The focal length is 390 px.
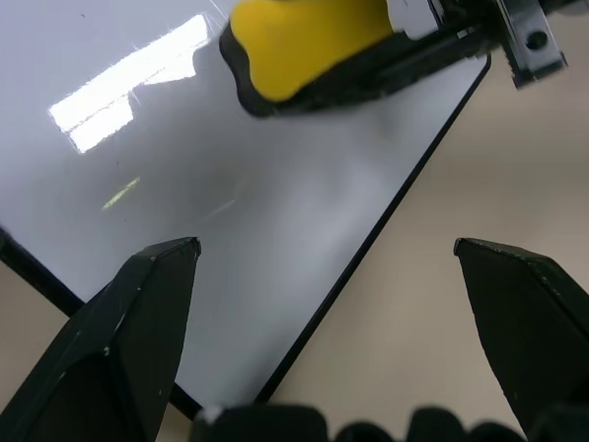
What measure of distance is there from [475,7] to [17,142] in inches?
5.66

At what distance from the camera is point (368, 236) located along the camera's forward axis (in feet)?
0.604

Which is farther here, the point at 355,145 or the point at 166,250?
the point at 355,145

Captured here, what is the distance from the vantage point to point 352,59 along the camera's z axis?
5.04 inches

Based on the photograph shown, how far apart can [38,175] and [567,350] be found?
12.9cm

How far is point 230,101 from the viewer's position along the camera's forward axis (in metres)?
0.146

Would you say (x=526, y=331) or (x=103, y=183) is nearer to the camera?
(x=526, y=331)

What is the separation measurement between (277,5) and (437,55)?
0.187 ft

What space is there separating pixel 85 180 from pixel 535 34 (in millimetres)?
142

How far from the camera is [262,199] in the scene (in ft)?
0.495

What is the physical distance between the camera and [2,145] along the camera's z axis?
10.3 cm

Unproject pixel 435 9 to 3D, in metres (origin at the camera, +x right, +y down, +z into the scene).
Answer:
(0.050, -0.075, 0.135)

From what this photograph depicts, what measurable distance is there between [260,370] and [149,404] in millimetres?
78

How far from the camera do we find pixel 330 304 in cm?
16.7

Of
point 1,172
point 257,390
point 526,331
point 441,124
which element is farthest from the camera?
point 441,124

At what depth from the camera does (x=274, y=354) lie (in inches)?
5.82

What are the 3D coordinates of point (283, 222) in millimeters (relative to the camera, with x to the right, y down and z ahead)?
(-4, 1, 156)

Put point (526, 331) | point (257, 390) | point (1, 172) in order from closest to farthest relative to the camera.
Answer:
point (526, 331) → point (1, 172) → point (257, 390)

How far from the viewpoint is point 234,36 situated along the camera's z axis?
12.7cm

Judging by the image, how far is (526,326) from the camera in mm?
74

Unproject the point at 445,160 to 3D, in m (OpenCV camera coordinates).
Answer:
(0.084, -0.034, 0.215)

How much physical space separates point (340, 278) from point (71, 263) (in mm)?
105
